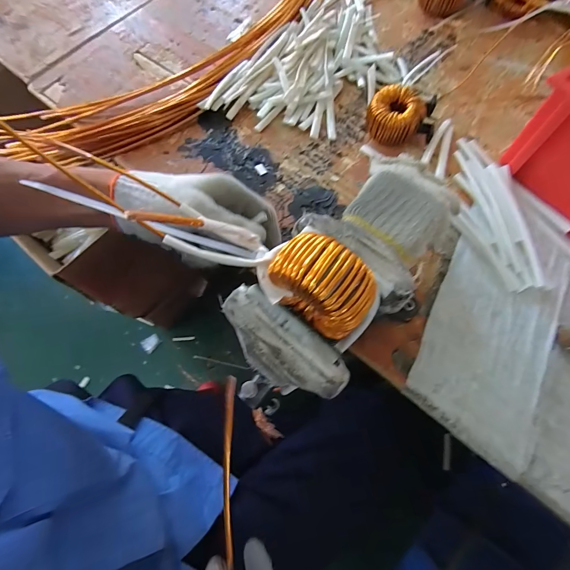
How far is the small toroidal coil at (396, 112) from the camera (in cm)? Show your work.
Edge pixels: (396, 84), (396, 147)
Real size ≈ 8.5 cm
Size in the image = 147 - 84 = 63 px
Focal length ≈ 310 px
Distance = focal length × real size / size in the image = 310 × 8.5 / 63 = 41.8 cm
